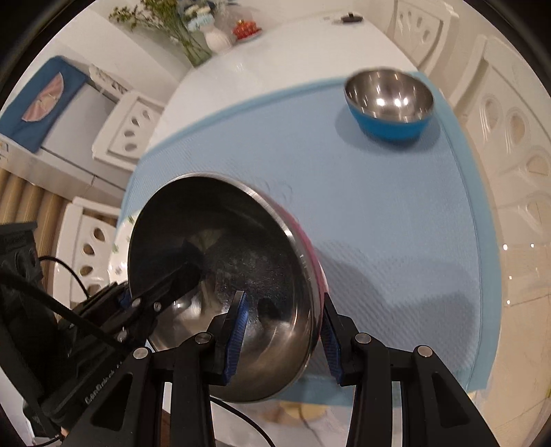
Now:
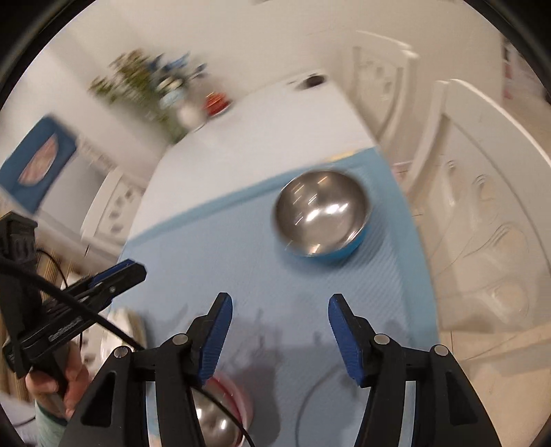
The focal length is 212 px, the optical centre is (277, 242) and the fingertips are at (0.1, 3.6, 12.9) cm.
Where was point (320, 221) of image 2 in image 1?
[385, 107]
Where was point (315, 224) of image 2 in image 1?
[381, 107]
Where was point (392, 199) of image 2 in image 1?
[442, 109]
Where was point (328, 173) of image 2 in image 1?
[393, 71]
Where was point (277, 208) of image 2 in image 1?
[346, 88]
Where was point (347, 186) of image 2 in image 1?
[411, 83]
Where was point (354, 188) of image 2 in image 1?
[419, 86]
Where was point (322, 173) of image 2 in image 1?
[387, 70]
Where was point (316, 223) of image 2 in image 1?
[382, 107]
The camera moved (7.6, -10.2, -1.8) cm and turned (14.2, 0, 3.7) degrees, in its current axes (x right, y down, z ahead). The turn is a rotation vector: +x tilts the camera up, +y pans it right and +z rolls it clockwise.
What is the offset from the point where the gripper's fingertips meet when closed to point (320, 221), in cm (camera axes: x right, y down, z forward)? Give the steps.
In image 1: (385, 107)
Lens distortion: too large to triangulate
Estimated depth ~ 27.3 cm
Right of the camera ~ 5.7 cm
Down from the camera ~ -2.7 cm
From the fingertips = (right, down, depth) - fingertips = (5.7, -2.7, 27.3) - (0.1, 3.6, 12.9) = (5.6, -6.3, 14.4) cm
Between the fingers? no
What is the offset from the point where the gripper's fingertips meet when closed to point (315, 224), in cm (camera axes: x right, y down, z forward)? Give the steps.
In image 1: (381, 107)
Lens distortion: too large to triangulate
Estimated depth ~ 27.4 cm
Right of the camera ~ 5.1 cm
Down from the camera ~ -2.5 cm
From the fingertips = (right, down, depth) - fingertips = (5.1, -2.5, 27.4) - (0.1, 3.6, 12.9) = (5.0, -6.1, 14.5) cm
Between the fingers? no
